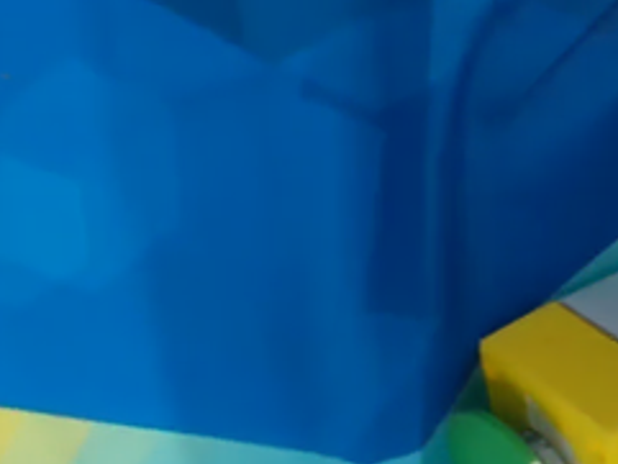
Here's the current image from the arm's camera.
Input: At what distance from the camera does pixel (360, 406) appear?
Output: 39.4cm.
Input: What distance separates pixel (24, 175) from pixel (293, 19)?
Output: 8.8cm.
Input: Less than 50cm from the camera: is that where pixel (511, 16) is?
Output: Yes.
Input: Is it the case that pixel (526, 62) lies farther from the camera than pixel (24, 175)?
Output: Yes.
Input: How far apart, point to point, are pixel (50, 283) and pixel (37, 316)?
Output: 1.1cm.
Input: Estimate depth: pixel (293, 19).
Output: 33.0cm.
